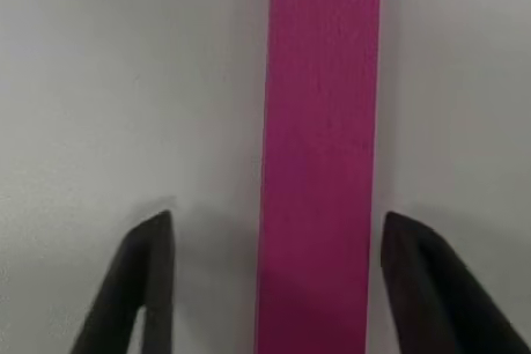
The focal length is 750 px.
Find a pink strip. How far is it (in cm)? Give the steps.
Position in the image: (338, 226)
Edge pixels: (262, 191), (371, 196)
Apparent size = √((371 − 262)² + (196 − 191)²) = 109 px
Physical size ≈ 1.7 cm
Distance = focal length × physical size ÷ apparent size = 750 × 1.7 ÷ 109 = 11.7 cm
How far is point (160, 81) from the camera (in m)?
0.135
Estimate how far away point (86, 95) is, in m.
0.135
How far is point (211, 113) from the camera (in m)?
0.135
